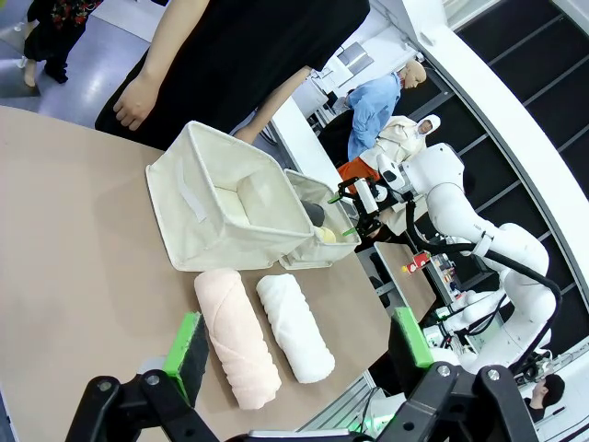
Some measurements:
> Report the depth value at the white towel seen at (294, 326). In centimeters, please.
It's about 57.9 cm away.
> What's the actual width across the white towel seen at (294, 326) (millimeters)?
I'd say 83 mm.
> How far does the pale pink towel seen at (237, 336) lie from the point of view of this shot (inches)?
The depth is 17.8 in.
